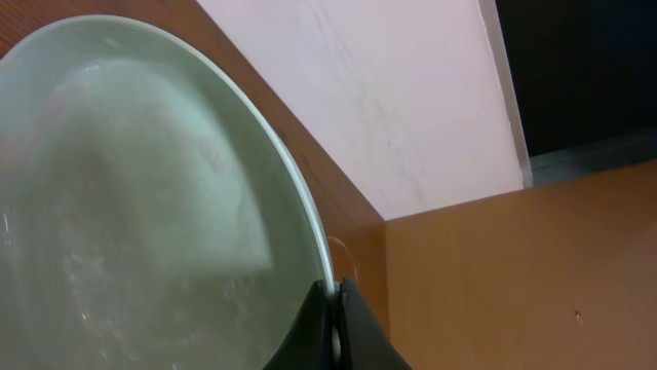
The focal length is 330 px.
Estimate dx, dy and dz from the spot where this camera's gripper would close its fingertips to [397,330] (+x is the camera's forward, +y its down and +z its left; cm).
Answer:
(67.7, 30.7, -16.8)

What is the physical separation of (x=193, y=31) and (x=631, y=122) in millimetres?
835

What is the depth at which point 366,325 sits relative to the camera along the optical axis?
2.61 inches

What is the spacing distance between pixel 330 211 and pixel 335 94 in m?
0.230

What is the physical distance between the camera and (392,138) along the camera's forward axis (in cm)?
70.2

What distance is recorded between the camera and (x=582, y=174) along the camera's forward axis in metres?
0.743

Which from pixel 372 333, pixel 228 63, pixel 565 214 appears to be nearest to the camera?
pixel 372 333

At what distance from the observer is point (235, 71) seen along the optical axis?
531 mm

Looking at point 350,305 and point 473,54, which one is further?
point 473,54

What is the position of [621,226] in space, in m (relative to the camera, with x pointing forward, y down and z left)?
(0.660, 0.086, -0.592)

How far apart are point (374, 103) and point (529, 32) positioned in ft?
0.890

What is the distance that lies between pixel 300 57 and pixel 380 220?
0.522 m

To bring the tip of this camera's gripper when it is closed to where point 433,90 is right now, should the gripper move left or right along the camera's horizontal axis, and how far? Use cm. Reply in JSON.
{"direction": "right", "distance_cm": 19.7}

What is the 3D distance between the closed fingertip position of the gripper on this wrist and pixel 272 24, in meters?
0.514

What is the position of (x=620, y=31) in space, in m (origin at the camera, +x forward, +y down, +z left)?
(0.524, -0.241, -0.468)

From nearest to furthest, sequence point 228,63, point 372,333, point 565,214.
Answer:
point 372,333 < point 228,63 < point 565,214

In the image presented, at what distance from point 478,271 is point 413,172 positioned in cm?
26.9

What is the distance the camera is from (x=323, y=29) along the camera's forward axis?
0.520 metres

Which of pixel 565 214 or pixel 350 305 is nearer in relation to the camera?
pixel 350 305

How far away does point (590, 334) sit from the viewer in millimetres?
596

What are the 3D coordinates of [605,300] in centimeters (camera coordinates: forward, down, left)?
(61.0, 21.6, -51.7)

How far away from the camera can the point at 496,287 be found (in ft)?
2.346

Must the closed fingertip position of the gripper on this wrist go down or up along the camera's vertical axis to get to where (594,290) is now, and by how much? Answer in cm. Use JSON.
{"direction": "down", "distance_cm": 16.8}

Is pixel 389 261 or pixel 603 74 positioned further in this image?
pixel 389 261

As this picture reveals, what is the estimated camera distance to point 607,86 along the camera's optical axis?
1.981 feet

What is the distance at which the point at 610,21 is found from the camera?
1.680 ft

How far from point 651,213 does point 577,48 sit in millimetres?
371
